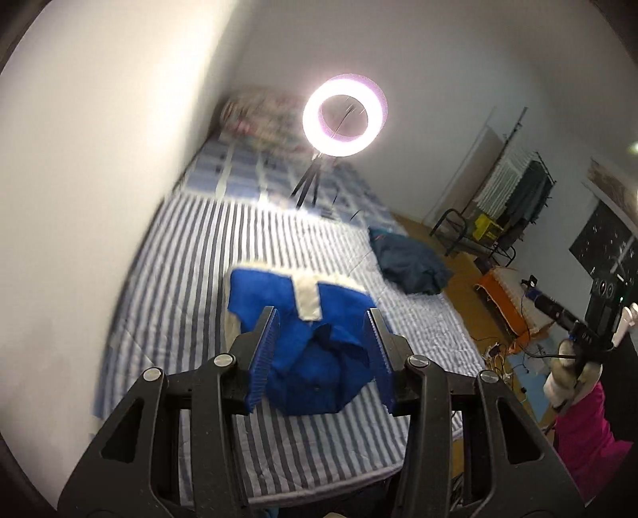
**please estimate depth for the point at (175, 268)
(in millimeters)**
Roughly 442 millimeters.

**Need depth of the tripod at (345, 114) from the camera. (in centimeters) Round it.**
Roughly 76 centimeters.

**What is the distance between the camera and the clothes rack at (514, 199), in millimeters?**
Roughly 1934 millimeters.

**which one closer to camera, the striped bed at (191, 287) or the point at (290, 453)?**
The point at (290, 453).

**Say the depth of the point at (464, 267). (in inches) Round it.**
Roughly 80 inches.

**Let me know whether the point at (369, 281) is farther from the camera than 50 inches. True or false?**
False.

